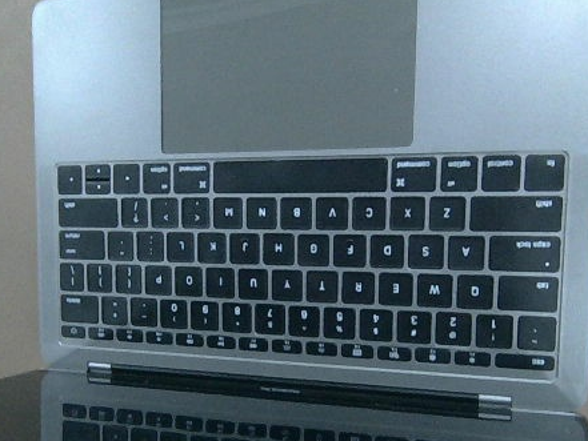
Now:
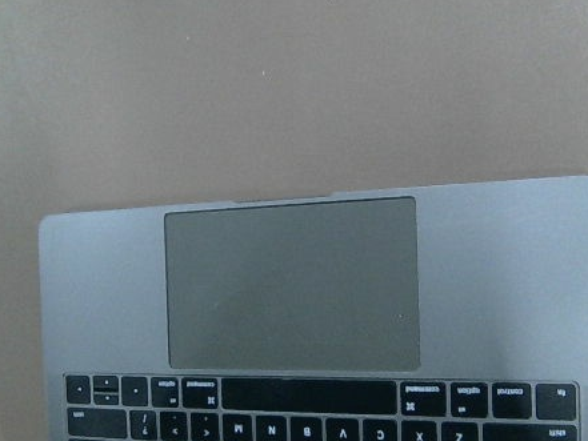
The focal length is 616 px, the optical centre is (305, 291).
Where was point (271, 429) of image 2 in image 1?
[261, 211]
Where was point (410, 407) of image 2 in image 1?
[399, 183]
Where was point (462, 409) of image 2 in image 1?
[451, 183]
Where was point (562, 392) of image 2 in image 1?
[551, 162]
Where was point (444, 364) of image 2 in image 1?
[437, 137]
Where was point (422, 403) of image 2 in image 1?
[412, 178]
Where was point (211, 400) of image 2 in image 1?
[202, 184]
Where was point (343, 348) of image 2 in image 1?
[336, 126]
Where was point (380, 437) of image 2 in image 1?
[369, 215]
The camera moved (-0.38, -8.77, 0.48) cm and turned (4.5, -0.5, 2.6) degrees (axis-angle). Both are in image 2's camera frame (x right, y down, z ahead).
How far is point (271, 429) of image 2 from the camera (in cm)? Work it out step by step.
In image 1: (261, 211)
Lens distortion: small
Corrected for the turn = (261, 211) rotated by (-4.5, 0.5, -2.6) degrees = (264, 262)
Parallax in y = 262 − 429 = -167 px
Pixels from centre = 262 − 291 = -29 px
Depth = (focal length × move down − pixels from centre × move ahead) ÷ parallax = (616 × (-8.77) − (-29) × 0.48) ÷ (-167) = (-5402.32 − (-13.92)) ÷ (-167) = -5388.4 ÷ (-167) = 32.3 cm
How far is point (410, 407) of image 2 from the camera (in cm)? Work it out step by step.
In image 1: (399, 183)
Lens distortion: small
Corrected for the turn = (399, 183) rotated by (-4.5, 0.5, -2.6) degrees = (400, 228)
Parallax in y = 228 − 407 = -179 px
Pixels from centre = 228 − 291 = -63 px
Depth = (focal length × move down − pixels from centre × move ahead) ÷ parallax = (616 × (-8.77) − (-63) × 0.48) ÷ (-179) = (-5402.32 − (-30.24)) ÷ (-179) = -5372.08 ÷ (-179) = 30.0 cm
